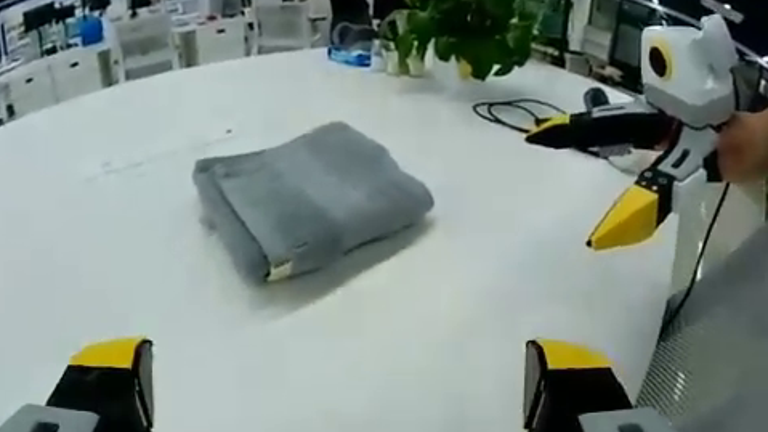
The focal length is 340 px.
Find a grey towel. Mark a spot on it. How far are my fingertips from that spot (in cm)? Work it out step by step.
Where the fingertips would meet: at (349, 320), depth ≈ 12.4 cm
Grey towel: at (313, 198), depth ≈ 28.9 cm
Ahead = object depth - fingertip depth = 28.9 - 12.4 = 16.5 cm
Right of the fingertips ≈ -3.3 cm
Down from the fingertips ≈ -4.3 cm
Distance = sqrt(ahead^2 + right^2 + down^2) = sqrt(16.5^2 + (-3.3)^2 + (-4.3)^2) = 17.4 cm
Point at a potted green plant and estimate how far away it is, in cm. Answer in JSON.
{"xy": [473, 16], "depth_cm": 62.2}
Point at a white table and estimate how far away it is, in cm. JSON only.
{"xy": [332, 362], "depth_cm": 20.2}
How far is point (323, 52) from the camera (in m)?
1.134
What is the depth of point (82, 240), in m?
0.268
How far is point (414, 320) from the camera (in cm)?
23.5
